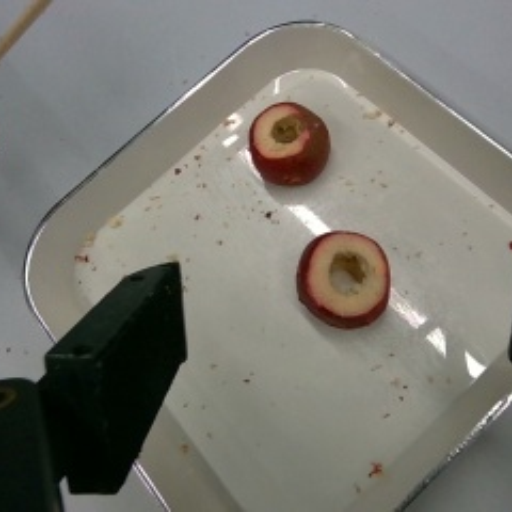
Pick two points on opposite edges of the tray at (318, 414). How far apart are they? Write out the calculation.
Real size ≈ 15.0 cm
Edges: (147, 128), (460, 448)
Size in pixels = √((460 − 147)² + (448 − 128)²) = 448 px
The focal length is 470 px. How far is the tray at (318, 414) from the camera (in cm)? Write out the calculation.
Distance = focal length × real size ÷ size in pixels = 470 × 15.0 ÷ 448 = 15.7 cm
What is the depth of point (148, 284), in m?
0.084
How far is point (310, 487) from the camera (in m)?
0.142
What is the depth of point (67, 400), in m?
0.064
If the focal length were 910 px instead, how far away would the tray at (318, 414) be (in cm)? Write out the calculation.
Distance = focal length × real size ÷ size in pixels = 910 × 15.0 ÷ 448 = 30.5 cm
